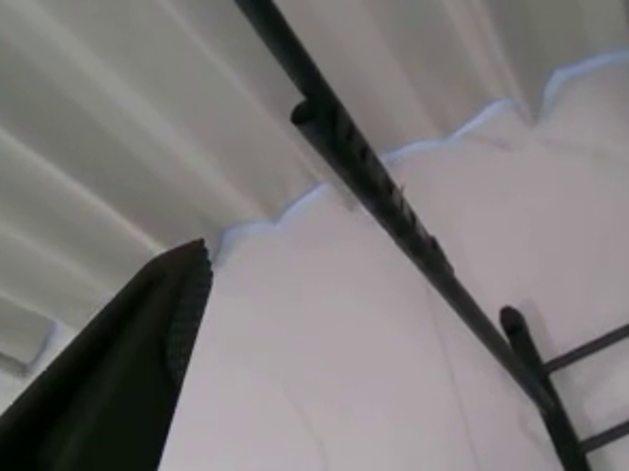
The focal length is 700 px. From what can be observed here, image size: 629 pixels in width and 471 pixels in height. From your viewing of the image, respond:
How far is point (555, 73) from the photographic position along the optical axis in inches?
54.85

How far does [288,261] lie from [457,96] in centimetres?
50.4

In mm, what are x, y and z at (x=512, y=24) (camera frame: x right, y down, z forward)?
(373, -394, 1269)

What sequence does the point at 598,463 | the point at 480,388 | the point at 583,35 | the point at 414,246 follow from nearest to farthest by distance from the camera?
the point at 414,246
the point at 598,463
the point at 480,388
the point at 583,35

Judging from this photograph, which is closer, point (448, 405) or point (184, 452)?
point (448, 405)

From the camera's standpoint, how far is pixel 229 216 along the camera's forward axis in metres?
1.616

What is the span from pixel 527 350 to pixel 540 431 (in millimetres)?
136

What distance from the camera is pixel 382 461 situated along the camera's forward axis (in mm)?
1175

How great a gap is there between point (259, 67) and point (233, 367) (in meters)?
0.609

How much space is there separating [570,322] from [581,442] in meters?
0.210

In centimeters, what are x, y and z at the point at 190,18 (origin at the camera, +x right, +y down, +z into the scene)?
(-18.7, -34.3, 115.5)

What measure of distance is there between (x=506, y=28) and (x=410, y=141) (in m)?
0.332

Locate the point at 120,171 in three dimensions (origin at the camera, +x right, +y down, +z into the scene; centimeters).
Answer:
(-37.0, -12.3, 143.7)

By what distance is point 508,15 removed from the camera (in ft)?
4.105

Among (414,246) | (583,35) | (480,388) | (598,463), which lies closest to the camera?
(414,246)

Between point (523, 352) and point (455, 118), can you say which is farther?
point (455, 118)

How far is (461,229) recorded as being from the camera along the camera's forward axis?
4.441ft

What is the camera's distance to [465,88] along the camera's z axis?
4.596 feet

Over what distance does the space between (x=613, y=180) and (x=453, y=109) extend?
369 mm

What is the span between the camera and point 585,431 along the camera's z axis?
1024mm

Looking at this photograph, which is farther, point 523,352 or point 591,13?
point 591,13

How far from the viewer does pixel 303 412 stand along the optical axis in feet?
4.308

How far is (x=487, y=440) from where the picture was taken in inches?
43.21
